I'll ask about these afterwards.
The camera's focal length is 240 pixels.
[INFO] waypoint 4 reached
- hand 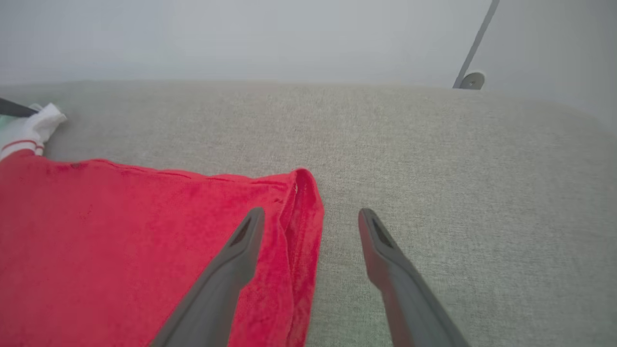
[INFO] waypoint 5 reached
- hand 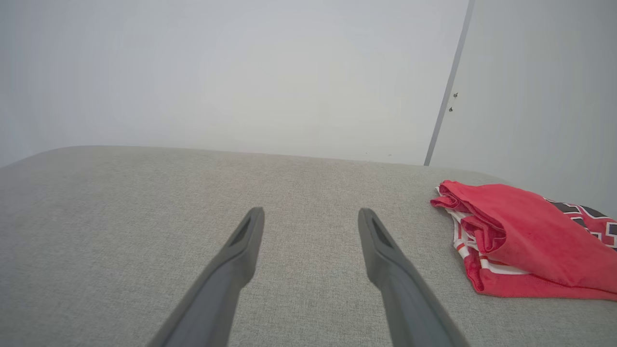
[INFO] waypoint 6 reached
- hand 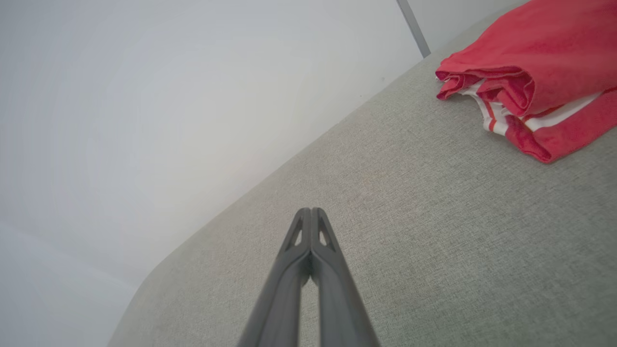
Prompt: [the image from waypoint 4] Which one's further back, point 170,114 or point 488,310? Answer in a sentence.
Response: Given point 170,114 and point 488,310, the farther one from the lens is point 170,114.

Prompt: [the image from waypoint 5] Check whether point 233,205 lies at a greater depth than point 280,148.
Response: No.

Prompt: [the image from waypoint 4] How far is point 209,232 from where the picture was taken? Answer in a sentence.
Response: Point 209,232 is at a depth of 17.1 centimeters.

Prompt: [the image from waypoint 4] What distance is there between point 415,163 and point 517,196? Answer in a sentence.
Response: The vector from point 415,163 to point 517,196 has a length of 8.1 centimeters.

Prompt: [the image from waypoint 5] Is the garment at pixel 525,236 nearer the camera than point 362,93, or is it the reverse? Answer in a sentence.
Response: Of point 362,93 and the garment at pixel 525,236, the one nearer the lens is the garment at pixel 525,236.

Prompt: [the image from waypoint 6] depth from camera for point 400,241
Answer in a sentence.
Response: The z-distance from the camera to point 400,241 is 19.2 centimeters.

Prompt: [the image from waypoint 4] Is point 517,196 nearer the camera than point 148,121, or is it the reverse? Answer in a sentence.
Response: Of point 517,196 and point 148,121, the camera is closer to point 517,196.

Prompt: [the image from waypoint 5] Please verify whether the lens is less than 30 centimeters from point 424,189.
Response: No.

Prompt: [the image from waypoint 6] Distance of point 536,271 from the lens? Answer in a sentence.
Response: The z-distance from the camera to point 536,271 is 12.8 centimeters.

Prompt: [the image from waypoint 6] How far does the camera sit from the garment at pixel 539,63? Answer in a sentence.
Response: The camera is separated from the garment at pixel 539,63 by 16.5 centimeters.

